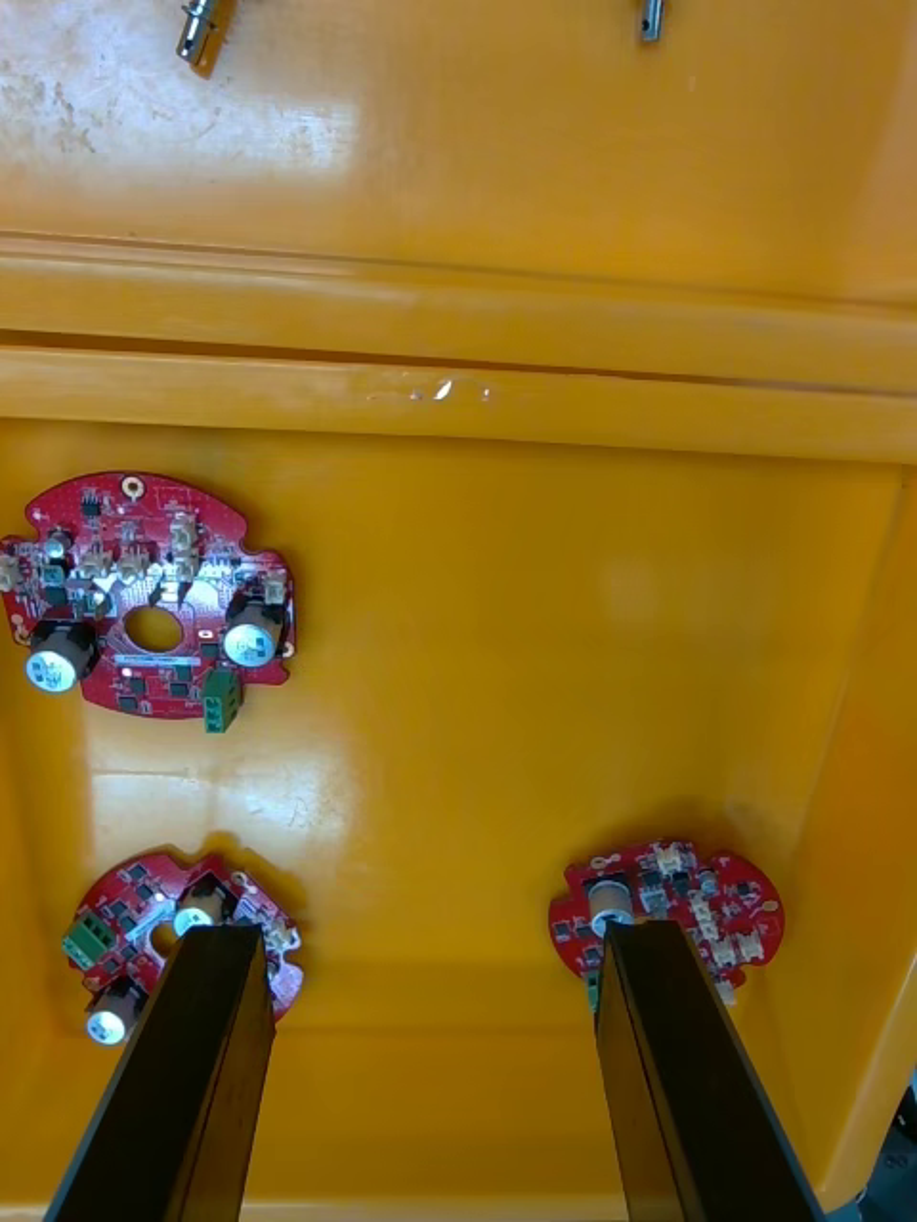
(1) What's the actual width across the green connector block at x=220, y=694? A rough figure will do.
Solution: The estimated width of the green connector block at x=220, y=694 is 12 mm.
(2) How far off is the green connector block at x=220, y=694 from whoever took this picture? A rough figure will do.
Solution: From the lens, the green connector block at x=220, y=694 is about 241 mm away.
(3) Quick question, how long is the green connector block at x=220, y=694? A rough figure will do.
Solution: The estimate for the length of the green connector block at x=220, y=694 is 20 mm.
